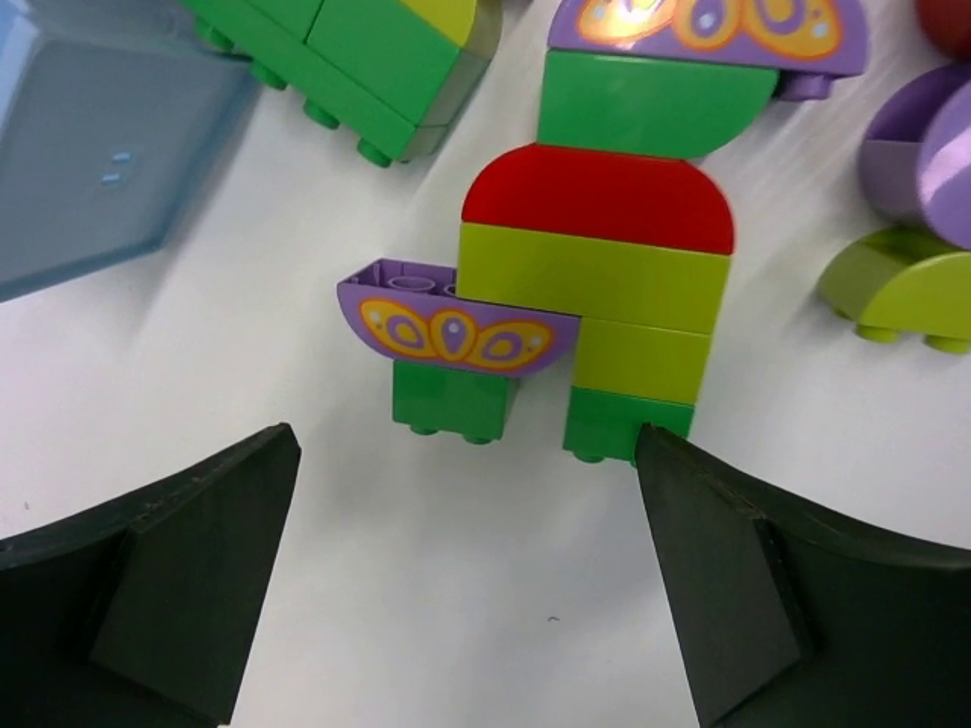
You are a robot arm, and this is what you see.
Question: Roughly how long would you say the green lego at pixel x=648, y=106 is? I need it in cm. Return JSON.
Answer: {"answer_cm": 4.5}

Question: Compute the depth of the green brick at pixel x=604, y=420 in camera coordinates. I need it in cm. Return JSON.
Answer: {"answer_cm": 15.6}

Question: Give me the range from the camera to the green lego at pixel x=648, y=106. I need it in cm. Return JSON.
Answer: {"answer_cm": 12.5}

